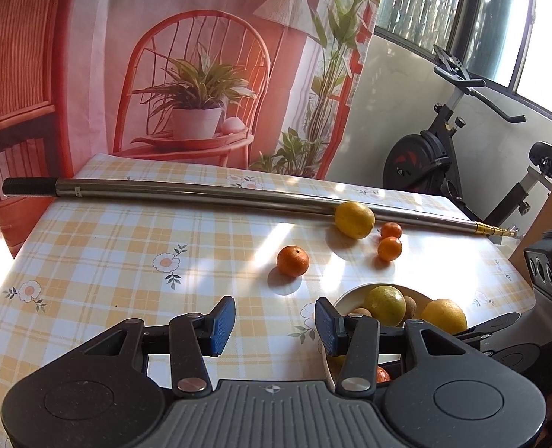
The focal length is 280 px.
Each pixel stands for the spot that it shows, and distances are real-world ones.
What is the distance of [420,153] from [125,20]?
4.515 ft

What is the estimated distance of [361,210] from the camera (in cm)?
39.4

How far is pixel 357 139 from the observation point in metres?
1.55

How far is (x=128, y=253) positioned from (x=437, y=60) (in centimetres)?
148.2

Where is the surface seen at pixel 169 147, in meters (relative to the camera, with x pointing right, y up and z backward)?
(-0.261, 0.192, -0.635)

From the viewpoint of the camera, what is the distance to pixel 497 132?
1.07 m

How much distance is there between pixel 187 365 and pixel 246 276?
244mm

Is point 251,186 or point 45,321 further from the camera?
point 251,186

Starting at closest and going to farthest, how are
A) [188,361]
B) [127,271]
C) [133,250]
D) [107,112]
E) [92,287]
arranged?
[188,361] → [92,287] → [127,271] → [133,250] → [107,112]

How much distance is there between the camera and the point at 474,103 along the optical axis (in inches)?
45.92

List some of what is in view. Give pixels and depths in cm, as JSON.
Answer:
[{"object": "checked counter", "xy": [130, 252], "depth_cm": 29.2}, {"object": "metal pole", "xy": [204, 193], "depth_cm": 39.1}]

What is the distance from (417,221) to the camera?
1.621 ft

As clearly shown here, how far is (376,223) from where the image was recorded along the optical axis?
475mm

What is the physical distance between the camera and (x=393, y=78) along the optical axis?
1349 mm

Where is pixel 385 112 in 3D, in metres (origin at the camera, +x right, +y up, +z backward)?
(0.642, 0.665, -1.468)

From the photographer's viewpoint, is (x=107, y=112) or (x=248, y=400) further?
(x=107, y=112)

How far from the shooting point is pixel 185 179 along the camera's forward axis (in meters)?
0.46

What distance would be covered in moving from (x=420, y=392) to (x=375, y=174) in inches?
70.05
